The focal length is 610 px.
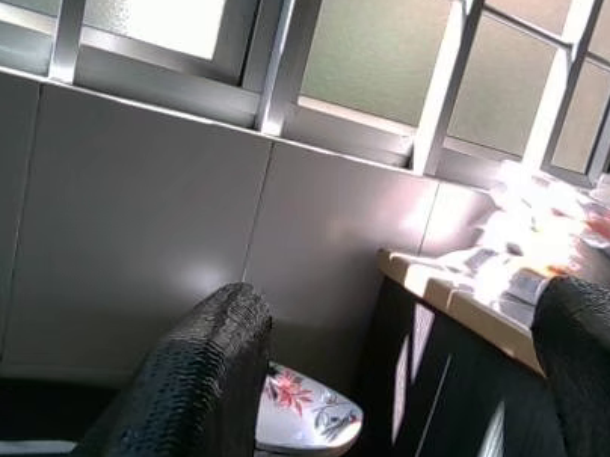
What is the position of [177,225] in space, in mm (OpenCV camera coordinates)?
(-116, -2, 572)

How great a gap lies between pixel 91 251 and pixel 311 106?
0.984 feet

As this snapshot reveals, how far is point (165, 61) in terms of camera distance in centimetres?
63.8

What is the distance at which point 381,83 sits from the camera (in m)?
0.735

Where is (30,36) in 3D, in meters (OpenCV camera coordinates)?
(-0.241, -0.169, 0.568)

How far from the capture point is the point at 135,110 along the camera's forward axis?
20.95 inches

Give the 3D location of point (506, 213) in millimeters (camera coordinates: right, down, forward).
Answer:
(226, -17, 671)

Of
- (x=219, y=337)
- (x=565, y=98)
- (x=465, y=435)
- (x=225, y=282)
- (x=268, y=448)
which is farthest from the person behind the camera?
(x=565, y=98)

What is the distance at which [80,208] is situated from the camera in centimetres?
53.6

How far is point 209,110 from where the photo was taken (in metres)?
0.636

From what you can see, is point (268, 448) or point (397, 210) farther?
point (397, 210)

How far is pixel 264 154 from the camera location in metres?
0.589

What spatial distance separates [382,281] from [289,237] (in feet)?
0.415

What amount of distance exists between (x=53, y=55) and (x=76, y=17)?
0.038m

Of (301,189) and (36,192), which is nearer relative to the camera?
(36,192)

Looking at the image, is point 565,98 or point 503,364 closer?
point 503,364

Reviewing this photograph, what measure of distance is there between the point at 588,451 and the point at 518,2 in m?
0.788

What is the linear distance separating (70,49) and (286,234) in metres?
0.253

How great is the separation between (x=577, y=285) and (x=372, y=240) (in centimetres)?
57.1

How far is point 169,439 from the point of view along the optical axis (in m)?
0.061

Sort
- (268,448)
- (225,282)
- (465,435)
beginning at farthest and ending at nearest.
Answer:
(225,282) > (465,435) > (268,448)

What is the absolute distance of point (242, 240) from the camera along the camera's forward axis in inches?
23.71

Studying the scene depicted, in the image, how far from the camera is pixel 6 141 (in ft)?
1.645
